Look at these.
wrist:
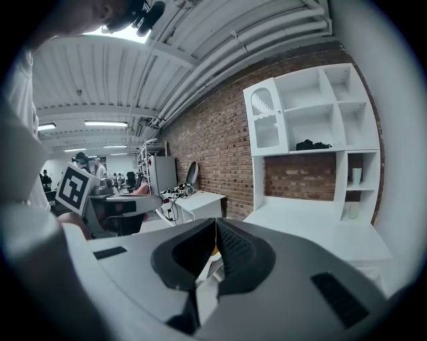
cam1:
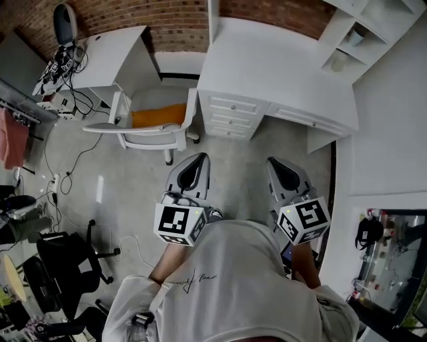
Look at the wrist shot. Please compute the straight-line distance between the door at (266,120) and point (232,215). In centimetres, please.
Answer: 134 centimeters
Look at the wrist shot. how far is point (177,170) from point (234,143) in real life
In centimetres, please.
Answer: 180 centimeters
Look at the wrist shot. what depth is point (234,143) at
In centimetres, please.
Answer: 133 centimeters
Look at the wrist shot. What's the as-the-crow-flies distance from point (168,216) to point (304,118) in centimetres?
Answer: 242 centimeters
